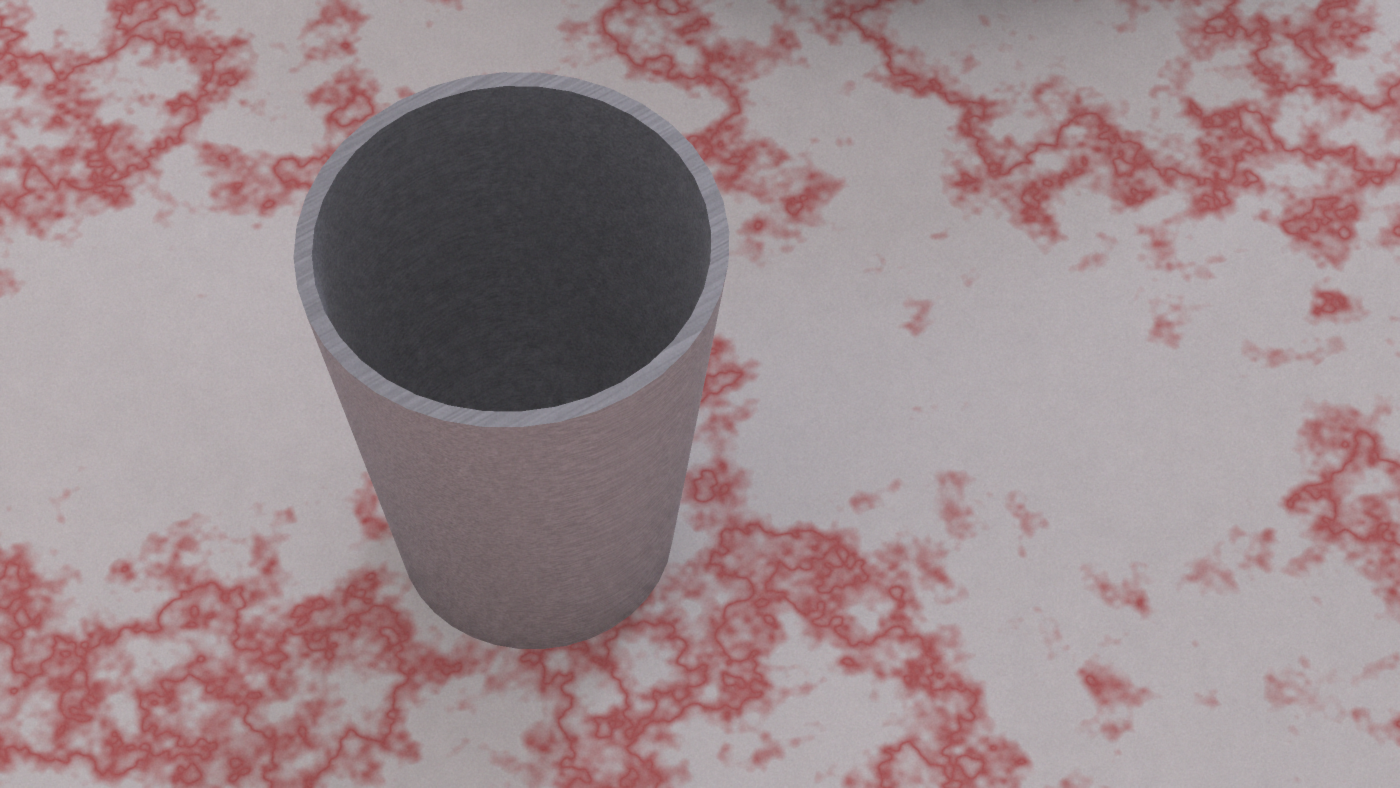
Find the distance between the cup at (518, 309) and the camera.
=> About 705mm
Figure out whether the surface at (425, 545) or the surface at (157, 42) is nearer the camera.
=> The surface at (425, 545)
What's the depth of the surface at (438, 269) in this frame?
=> About 690mm
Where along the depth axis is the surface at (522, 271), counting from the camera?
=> About 698mm
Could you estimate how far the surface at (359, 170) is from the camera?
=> About 658mm
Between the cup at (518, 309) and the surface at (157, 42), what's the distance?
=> About 123mm
